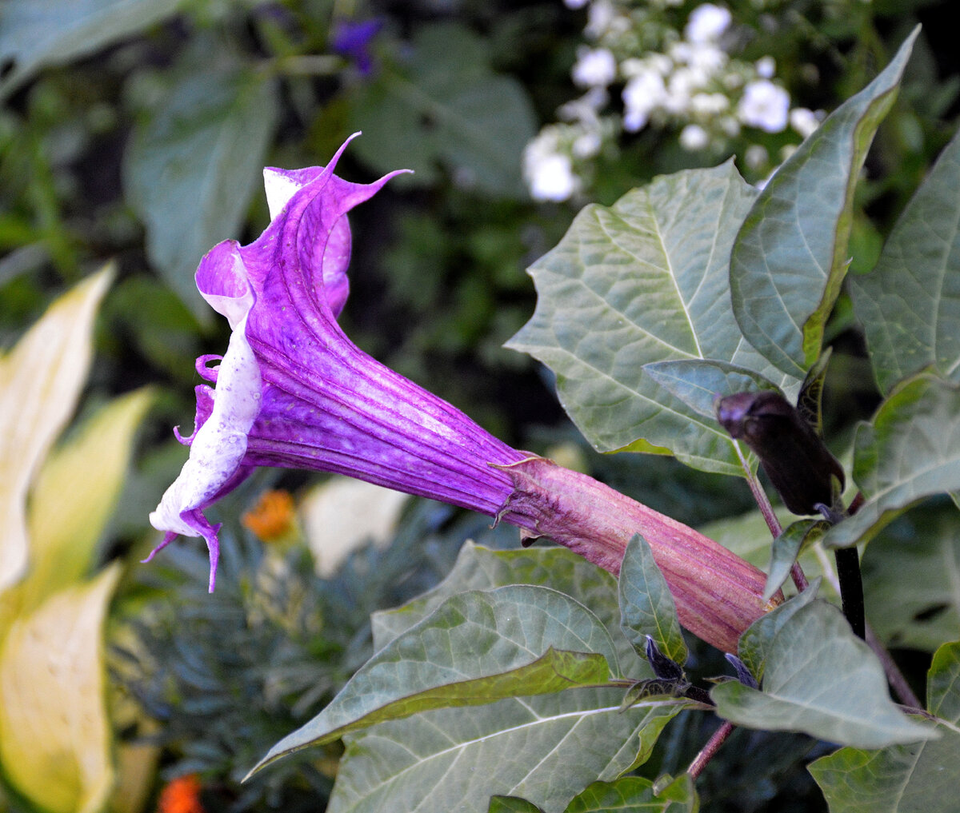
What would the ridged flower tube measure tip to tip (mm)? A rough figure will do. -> Roughly 168 mm at its longest.
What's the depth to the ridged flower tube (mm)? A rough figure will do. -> Somewhere near 335 mm.
